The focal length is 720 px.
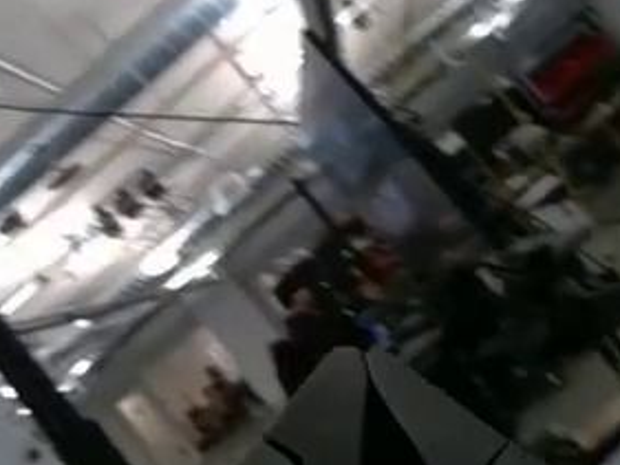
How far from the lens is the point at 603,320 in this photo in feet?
2.09

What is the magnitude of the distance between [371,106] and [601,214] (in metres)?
4.74

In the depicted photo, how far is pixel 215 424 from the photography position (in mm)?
4235

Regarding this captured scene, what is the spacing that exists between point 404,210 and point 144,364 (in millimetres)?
3273

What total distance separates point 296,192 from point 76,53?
5.522ft

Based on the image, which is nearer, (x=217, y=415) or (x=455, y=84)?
(x=217, y=415)

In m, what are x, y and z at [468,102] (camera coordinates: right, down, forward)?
(1.135, -0.928, 5.204)

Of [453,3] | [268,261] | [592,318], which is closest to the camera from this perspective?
[592,318]

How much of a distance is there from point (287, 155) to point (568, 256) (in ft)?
13.37

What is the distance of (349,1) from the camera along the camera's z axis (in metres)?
4.79

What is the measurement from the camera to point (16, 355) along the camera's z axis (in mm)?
798

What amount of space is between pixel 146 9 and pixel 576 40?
10.325 ft

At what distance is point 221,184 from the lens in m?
4.64

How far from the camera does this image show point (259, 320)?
14.512ft

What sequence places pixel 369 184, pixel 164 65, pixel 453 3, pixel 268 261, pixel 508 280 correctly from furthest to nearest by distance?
1. pixel 453 3
2. pixel 268 261
3. pixel 164 65
4. pixel 369 184
5. pixel 508 280

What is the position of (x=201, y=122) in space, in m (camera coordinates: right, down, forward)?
(-0.702, -0.709, 4.671)

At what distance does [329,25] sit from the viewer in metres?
4.06

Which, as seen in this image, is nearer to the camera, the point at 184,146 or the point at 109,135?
the point at 109,135

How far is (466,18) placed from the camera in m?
5.11

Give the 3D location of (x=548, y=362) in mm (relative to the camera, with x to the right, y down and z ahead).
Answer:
(215, 118, 646)

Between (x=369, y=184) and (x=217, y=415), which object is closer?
(x=369, y=184)

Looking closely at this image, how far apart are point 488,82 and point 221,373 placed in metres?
2.79

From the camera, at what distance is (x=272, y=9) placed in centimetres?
389.7
